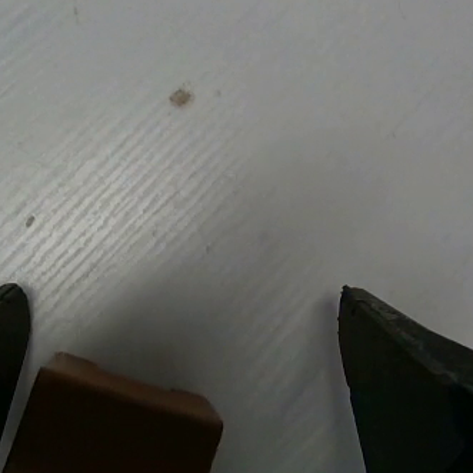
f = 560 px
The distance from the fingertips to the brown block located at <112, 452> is 4 cm.
